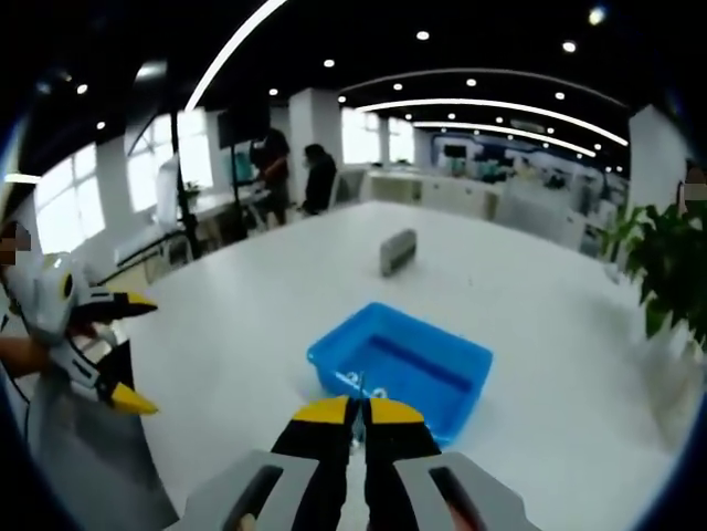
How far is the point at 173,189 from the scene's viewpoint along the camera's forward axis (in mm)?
523

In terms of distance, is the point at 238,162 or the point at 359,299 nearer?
the point at 359,299

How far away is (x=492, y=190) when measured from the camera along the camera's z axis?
2076 mm

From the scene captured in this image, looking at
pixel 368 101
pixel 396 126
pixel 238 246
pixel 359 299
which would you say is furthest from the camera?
pixel 396 126

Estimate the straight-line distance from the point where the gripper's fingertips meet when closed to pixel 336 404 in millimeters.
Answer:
36

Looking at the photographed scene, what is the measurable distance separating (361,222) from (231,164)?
1.301m

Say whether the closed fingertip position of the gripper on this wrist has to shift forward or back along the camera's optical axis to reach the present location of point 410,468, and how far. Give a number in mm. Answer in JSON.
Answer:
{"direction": "back", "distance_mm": 76}

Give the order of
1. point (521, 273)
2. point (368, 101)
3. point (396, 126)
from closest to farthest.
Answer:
point (521, 273) < point (368, 101) < point (396, 126)

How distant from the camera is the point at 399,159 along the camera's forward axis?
4625 mm

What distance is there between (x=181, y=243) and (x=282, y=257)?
1506mm

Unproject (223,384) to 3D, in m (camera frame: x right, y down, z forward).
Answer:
(-0.172, 0.133, 0.252)

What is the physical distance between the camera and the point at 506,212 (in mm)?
1190

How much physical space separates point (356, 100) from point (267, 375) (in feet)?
17.420

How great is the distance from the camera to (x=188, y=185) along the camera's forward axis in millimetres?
2282

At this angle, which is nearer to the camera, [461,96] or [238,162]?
[238,162]

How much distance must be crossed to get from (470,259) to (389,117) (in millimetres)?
5755

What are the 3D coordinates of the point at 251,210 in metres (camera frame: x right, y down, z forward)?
(-1.021, -0.701, 2.065)

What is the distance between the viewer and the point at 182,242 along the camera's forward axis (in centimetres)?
147.8

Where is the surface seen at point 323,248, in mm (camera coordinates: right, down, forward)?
(-89, -93, 630)

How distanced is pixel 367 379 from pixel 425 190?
2600mm

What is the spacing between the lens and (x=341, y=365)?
0.284 metres

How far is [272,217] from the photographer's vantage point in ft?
7.792

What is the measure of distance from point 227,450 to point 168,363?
0.195 meters

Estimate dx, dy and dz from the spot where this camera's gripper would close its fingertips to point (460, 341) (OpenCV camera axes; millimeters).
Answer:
(111, 3, 113)

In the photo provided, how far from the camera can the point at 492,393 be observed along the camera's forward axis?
0.226 meters

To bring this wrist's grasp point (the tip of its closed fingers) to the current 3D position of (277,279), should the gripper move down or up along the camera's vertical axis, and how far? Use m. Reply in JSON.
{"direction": "up", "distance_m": 0.069}

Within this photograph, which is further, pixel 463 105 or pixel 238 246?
pixel 463 105
